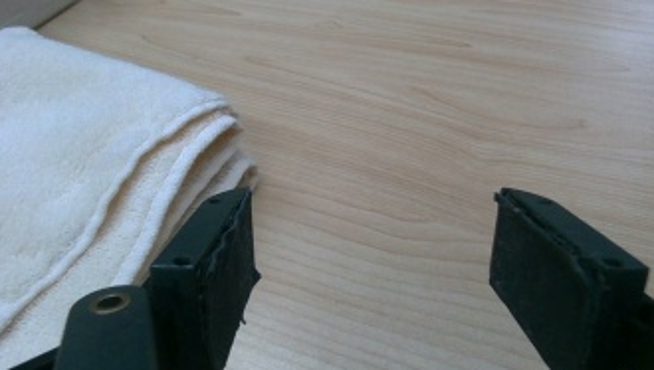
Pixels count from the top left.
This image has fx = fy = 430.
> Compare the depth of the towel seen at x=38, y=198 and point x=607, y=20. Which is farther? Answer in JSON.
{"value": "point x=607, y=20"}
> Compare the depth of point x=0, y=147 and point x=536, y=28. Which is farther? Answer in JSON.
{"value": "point x=536, y=28"}
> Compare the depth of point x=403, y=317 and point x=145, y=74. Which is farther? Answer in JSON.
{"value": "point x=145, y=74"}
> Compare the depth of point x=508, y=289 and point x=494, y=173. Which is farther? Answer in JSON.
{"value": "point x=494, y=173"}
